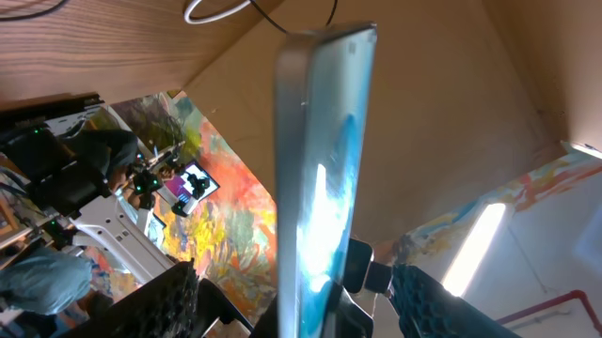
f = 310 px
> how much to move the arm left or right and up or down so it lines up with the phone located at column 324, row 56
6 millimeters right, then 65 millimeters up
